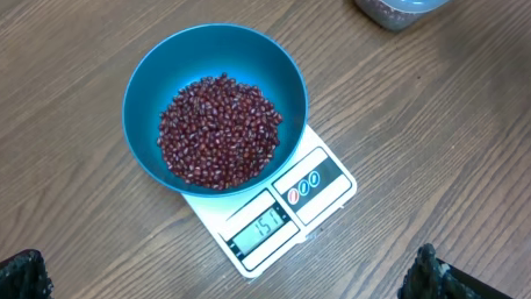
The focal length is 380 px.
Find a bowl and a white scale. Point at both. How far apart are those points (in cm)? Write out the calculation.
Bowl: at (212, 49), depth: about 39.0 cm
White scale: at (260, 220), depth: about 38.7 cm
Offset across the image: about 18.3 cm
Depth offset = 39.0 - 38.7 = 0.3 cm
Total distance = sqrt(offset across the image^2 + depth offset^2) = sqrt(18.3^2 + 0.3^2) = 18.3 cm
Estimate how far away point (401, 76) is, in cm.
44.7
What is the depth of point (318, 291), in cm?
37.8
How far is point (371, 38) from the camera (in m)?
0.47
